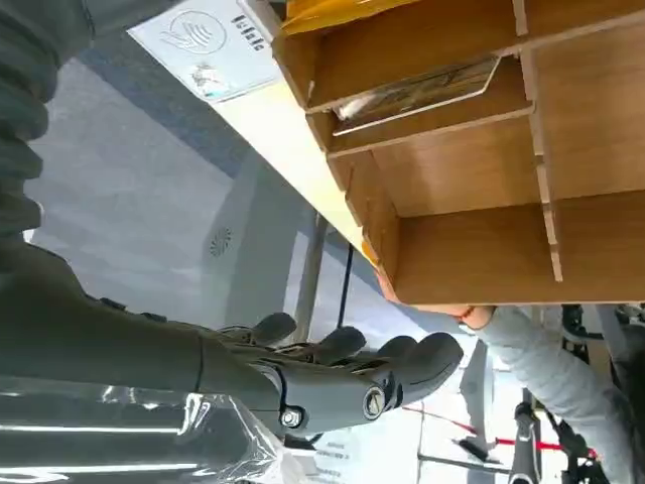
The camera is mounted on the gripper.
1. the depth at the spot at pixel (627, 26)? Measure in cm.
Maybe 17.7 cm.
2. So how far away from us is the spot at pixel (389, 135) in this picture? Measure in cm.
20.4 cm or so.
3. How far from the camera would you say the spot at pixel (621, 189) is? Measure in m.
Its depth is about 0.228 m.
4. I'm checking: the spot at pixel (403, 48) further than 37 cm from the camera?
no
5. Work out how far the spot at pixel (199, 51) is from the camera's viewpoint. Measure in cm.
The camera is 25.0 cm from the spot at pixel (199, 51).
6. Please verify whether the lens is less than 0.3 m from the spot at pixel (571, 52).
yes
